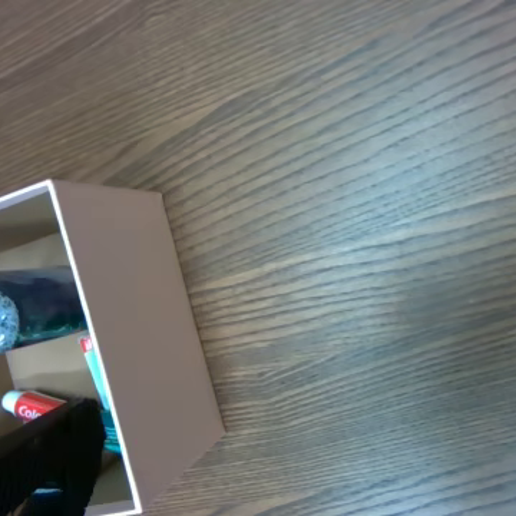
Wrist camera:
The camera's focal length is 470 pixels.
- How much left-right adjustment before the fingers are lined up with the box located at (89, 228), in cm?
- 13.1 centimeters left.
- What distance is the box located at (89, 228) from the camera at, in cm?
- About 26.6 centimeters.
